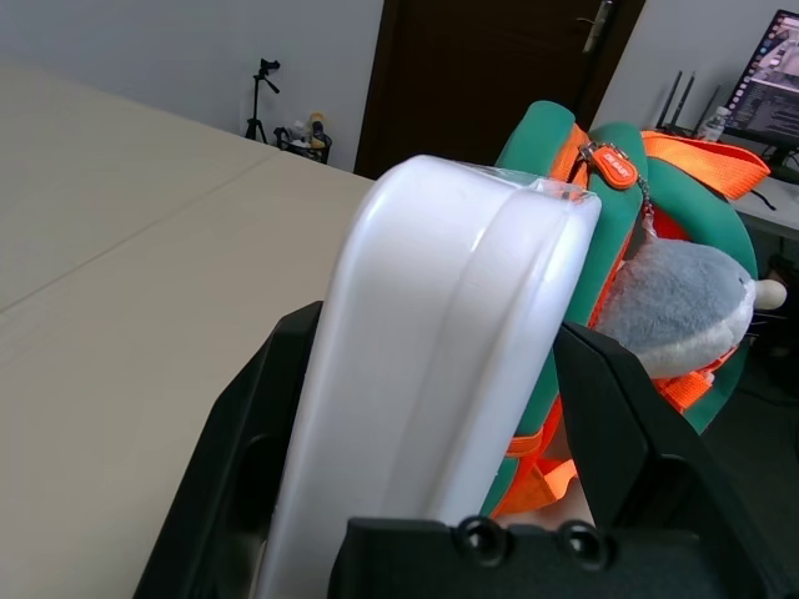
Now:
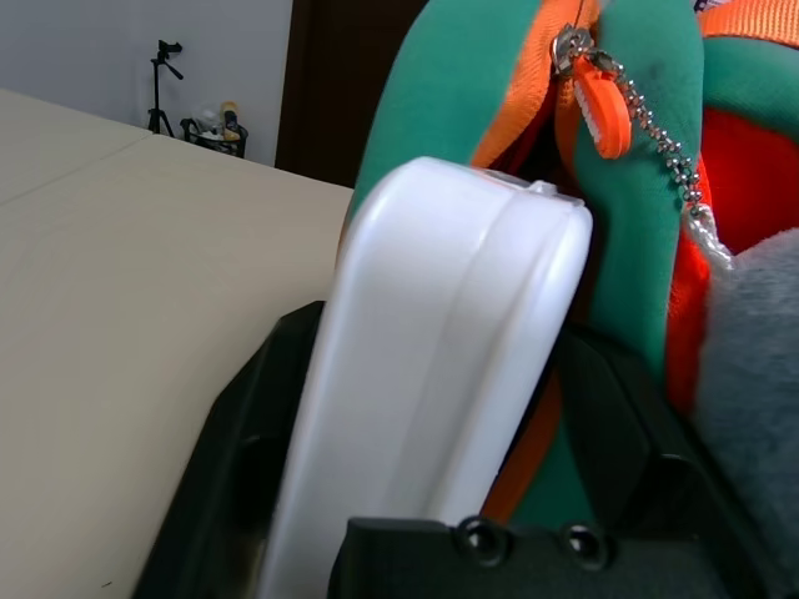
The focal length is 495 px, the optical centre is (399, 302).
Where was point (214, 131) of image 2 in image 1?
[302, 139]
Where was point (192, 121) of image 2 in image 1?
[284, 130]
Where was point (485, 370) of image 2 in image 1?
moved
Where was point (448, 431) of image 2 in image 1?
moved
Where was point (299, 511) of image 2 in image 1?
moved
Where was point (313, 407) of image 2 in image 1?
moved
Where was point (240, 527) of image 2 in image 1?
on the gripper
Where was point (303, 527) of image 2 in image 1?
moved
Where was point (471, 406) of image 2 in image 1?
moved
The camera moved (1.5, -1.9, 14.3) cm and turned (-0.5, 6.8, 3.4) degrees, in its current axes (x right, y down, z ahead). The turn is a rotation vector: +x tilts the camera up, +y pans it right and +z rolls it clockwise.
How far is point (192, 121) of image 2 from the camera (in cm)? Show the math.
Match in image 1: (284, 130)
Lens distortion: small
Without the rotation = (284, 130) rotated by (0.5, -6.8, -3.4) degrees = (209, 128)
Parallax in x = 209 − 192 = 17 px
Pixels from centre = 209 − 399 = -190 px
Depth = (focal length × move right − pixels from centre × move ahead) / parallax = (495 × 1.5 − (-190) × 14.3) / 17 = (742.5 − (-2717)) / 17 = 3459.5 / 17 = 203.5 cm
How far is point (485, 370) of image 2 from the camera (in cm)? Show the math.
Match in image 1: it moved, so can't triangulate
Depth by eye ≈ 8.4 cm
